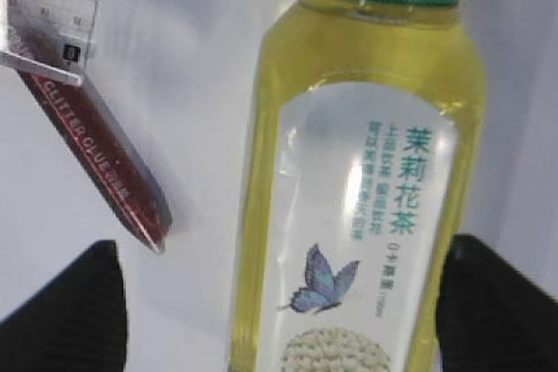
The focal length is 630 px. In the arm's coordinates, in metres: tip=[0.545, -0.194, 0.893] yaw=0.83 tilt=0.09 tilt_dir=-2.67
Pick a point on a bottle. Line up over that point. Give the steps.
Bottle: pixel (366, 173)
Where the gripper would land: (289, 165)
Offset right in the picture ≈ 0.019 m
Offset up in the picture ≈ 0.000 m
Picture right, in the arm's axes = (cos(yaw), sin(yaw)) = (cos(0.83), sin(0.83)) = (0.675, 0.738)
Picture up, in the arm's axes = (-sin(yaw), cos(yaw)) = (-0.738, 0.675)
Move = offset right × picture right + offset up × picture up = 0.019 × (0.675, 0.738) + 0.000 × (-0.738, 0.675) = (0.013, 0.014) m
Target = tip + move = (0.545, -0.194) + (0.013, 0.014) = (0.558, -0.180) m
Distance to move = √(0.013² + 0.014²) = 0.019 m
Already lined up (within 0.02 m)? 0.019 < 0.02, so yes
